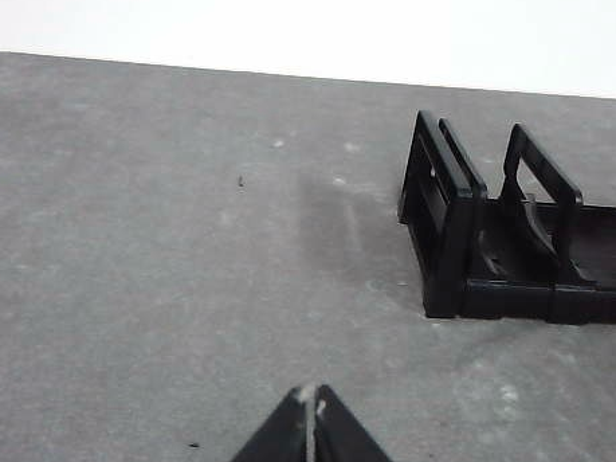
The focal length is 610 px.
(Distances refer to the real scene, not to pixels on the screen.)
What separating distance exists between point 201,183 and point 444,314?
0.22 m

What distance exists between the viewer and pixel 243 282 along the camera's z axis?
35.5 cm

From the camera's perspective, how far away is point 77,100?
59.3 centimetres

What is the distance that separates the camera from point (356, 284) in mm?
363

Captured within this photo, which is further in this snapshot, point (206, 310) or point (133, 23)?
point (133, 23)

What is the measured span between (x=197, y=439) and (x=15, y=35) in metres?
0.61

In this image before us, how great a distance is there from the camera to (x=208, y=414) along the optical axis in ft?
0.87

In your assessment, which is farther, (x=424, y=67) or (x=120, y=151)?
(x=424, y=67)

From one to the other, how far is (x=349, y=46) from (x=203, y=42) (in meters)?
0.17

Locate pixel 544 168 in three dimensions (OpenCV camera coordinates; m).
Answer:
(0.139, -0.037, 0.363)

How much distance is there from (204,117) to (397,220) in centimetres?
23.8

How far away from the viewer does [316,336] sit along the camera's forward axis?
0.32m

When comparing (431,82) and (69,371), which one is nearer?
(69,371)

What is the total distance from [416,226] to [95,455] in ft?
0.83

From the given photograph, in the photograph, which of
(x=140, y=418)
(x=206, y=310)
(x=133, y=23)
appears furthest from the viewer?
(x=133, y=23)

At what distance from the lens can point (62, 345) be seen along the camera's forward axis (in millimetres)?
297

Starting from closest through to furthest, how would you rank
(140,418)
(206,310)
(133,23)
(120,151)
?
(140,418) < (206,310) < (120,151) < (133,23)

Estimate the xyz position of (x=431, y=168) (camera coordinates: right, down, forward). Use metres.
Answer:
(0.077, -0.039, 0.382)

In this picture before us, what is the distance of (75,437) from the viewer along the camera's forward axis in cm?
25.0

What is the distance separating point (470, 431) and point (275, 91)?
1.547ft

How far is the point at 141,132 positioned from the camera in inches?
21.10

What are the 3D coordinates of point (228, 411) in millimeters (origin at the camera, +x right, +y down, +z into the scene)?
(-35, 81, 268)

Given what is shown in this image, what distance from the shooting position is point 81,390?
0.894 ft
